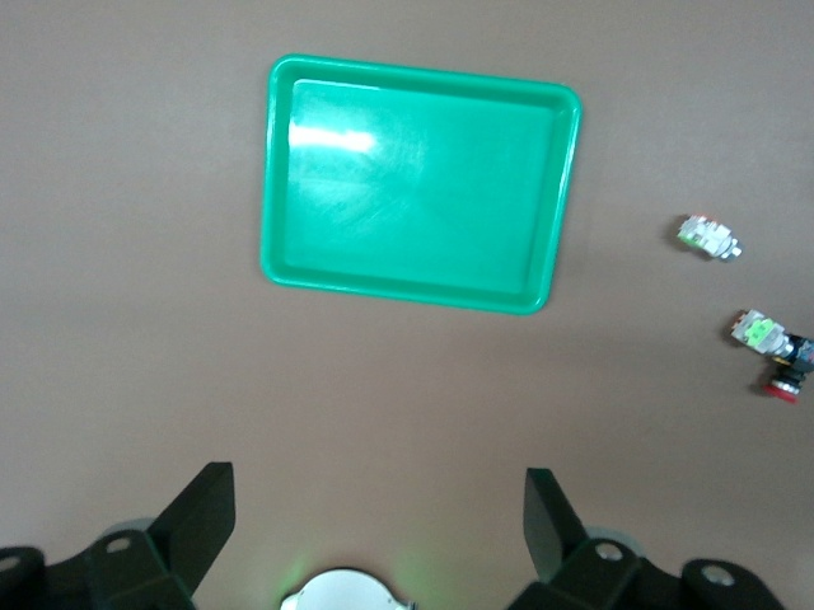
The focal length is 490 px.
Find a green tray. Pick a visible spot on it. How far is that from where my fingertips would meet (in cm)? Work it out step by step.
Where the fingertips would meet: pixel (380, 496), depth ~ 16.4 cm
Green tray: pixel (416, 183), depth ~ 56.9 cm
Ahead = object depth - fingertip depth = 56.9 - 16.4 = 40.5 cm
Right of the fingertips ~ 1.7 cm
Down from the fingertips ~ -20.9 cm
Distance = sqrt(ahead**2 + right**2 + down**2) = sqrt(40.5**2 + 1.7**2 + (-20.9)**2) = 45.6 cm
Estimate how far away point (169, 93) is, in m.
0.554
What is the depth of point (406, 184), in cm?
56.9
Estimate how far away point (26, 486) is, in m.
0.687
